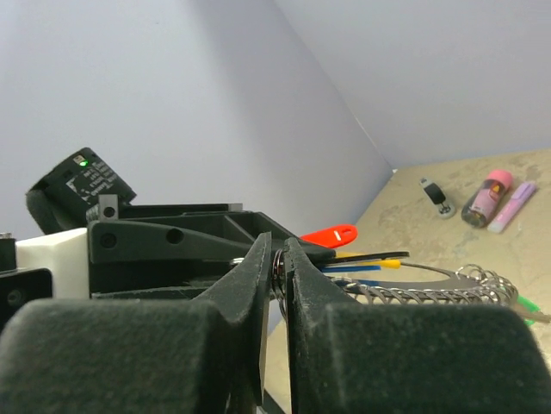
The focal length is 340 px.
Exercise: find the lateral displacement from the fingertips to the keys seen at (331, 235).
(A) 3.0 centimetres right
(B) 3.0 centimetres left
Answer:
(A)
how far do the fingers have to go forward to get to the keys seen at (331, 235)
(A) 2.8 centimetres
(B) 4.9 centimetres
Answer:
(A)
